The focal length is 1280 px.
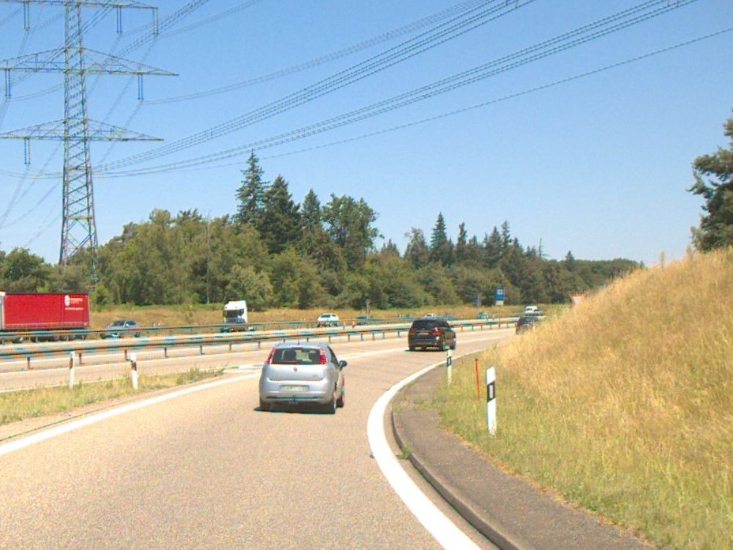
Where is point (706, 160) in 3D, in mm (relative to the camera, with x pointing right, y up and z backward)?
(20464, 6525, -80221)

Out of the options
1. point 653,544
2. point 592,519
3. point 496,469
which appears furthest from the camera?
point 496,469

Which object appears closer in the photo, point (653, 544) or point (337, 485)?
point (653, 544)

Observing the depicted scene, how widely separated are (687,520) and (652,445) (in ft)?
14.6

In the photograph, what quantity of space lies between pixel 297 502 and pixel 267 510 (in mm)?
724

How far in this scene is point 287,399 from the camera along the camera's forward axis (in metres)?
26.3

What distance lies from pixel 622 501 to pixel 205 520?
12.0 feet

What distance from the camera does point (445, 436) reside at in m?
20.9

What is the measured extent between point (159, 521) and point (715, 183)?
75.3 meters

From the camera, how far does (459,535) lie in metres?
11.6

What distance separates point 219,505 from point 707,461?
188 inches

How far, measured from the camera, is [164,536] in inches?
405

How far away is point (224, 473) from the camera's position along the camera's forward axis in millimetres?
15594

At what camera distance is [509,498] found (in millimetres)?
12979

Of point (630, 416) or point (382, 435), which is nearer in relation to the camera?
point (630, 416)

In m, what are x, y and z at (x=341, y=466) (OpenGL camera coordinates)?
(-0.33, -2.46, -17.21)

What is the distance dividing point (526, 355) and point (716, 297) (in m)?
11.6

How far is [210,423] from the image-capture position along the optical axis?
79.5 ft

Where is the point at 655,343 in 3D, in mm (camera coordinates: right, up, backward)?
(5350, -1230, -24399)

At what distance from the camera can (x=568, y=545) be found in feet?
32.8

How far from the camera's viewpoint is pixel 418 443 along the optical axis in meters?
19.8

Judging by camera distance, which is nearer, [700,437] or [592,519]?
[592,519]

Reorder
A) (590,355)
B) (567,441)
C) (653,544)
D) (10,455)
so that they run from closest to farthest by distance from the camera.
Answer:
(653,544)
(10,455)
(567,441)
(590,355)
